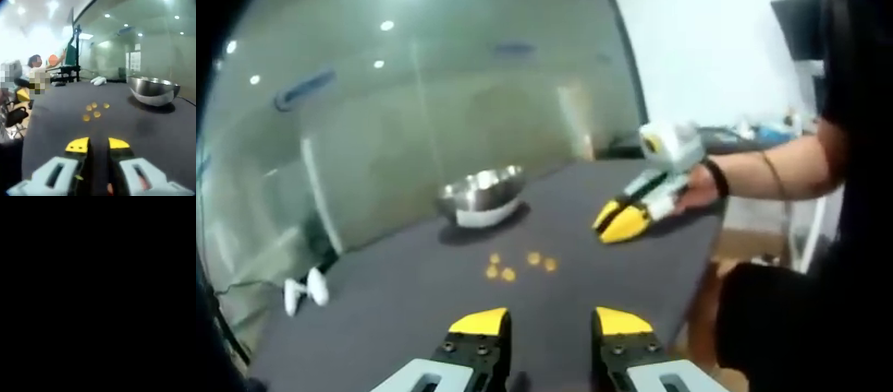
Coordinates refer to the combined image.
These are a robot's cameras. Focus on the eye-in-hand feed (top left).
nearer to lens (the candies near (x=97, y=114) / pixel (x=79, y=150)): pixel (x=79, y=150)
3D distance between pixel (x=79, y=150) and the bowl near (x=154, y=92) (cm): 22
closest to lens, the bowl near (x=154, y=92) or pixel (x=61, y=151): pixel (x=61, y=151)
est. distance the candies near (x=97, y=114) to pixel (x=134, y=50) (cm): 67
